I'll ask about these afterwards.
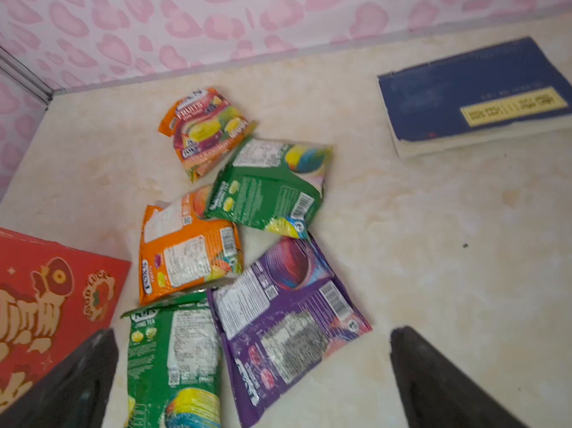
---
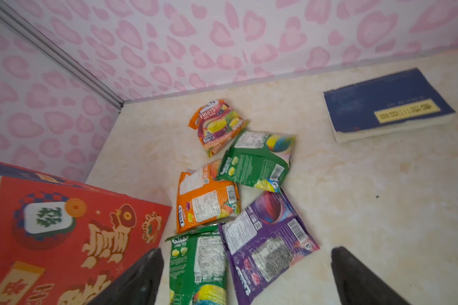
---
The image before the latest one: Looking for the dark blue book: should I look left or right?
right
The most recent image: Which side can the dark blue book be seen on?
right
